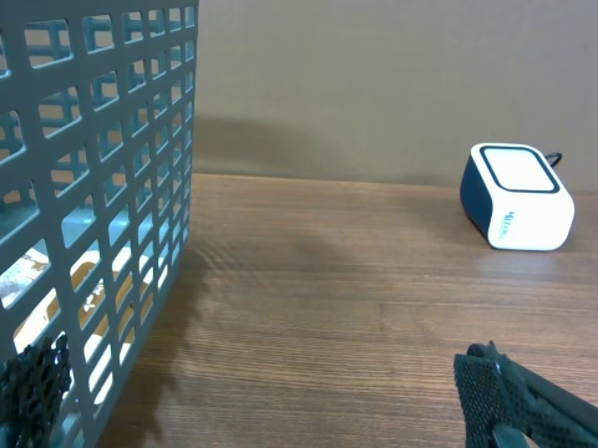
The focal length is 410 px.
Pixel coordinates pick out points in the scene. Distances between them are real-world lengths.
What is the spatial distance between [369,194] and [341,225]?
10.1cm

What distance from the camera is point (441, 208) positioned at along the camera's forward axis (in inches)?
22.18

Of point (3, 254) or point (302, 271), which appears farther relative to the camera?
point (302, 271)

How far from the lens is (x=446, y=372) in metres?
0.320

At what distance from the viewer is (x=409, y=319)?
0.370 m

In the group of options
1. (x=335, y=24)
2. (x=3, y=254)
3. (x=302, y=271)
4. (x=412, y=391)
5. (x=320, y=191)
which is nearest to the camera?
(x=3, y=254)

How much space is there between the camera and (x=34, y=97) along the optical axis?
11.9 centimetres

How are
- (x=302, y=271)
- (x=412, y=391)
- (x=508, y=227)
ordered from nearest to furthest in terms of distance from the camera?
(x=412, y=391)
(x=302, y=271)
(x=508, y=227)

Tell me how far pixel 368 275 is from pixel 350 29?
0.317 metres

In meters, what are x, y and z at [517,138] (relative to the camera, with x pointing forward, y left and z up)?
(0.596, -0.305, 0.120)

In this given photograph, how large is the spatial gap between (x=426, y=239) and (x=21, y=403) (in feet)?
1.516

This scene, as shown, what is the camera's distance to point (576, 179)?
62.9 cm

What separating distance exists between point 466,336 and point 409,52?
0.365 m

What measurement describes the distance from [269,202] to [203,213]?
92 mm

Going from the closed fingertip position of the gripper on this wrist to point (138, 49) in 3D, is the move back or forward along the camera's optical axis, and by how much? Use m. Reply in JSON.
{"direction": "forward", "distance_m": 0.103}

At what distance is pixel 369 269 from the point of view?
0.429 meters

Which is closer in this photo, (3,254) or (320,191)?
(3,254)

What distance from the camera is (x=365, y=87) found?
55.9 centimetres

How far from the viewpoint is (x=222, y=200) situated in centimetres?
54.0

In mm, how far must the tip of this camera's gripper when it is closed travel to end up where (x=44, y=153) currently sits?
102

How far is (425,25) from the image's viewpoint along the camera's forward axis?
51.9cm

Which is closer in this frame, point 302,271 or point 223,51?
point 302,271

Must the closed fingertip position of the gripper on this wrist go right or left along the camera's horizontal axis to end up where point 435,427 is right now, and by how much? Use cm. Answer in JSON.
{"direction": "right", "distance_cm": 10.1}

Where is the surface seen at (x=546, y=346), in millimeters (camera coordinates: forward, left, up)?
(354, -204, -102)

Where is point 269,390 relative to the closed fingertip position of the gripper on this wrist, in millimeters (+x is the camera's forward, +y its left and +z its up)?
(196, 11, -86)

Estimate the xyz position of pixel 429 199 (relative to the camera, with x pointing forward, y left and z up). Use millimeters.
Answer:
(584, -180, 34)

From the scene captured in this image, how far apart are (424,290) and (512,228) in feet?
0.466
